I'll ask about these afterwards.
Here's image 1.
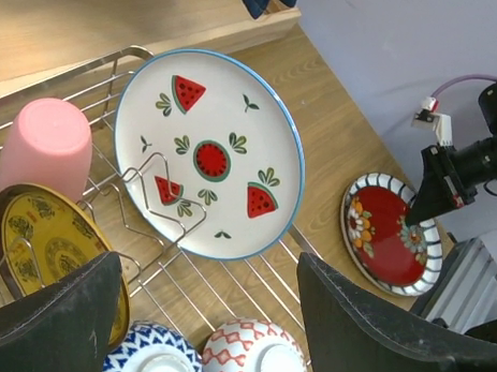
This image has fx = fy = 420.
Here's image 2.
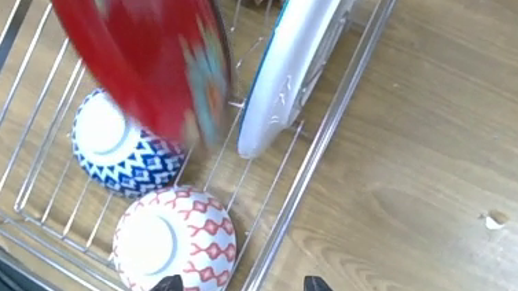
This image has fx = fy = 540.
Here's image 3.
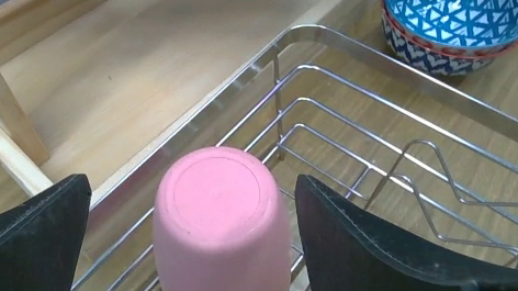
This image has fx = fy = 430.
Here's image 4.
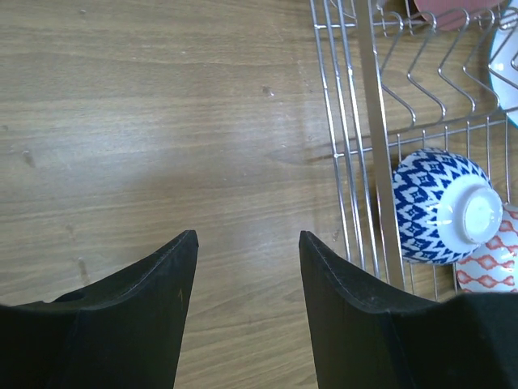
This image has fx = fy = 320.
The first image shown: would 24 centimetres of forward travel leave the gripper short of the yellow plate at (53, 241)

Nope.

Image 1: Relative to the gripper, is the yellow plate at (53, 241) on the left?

Yep.

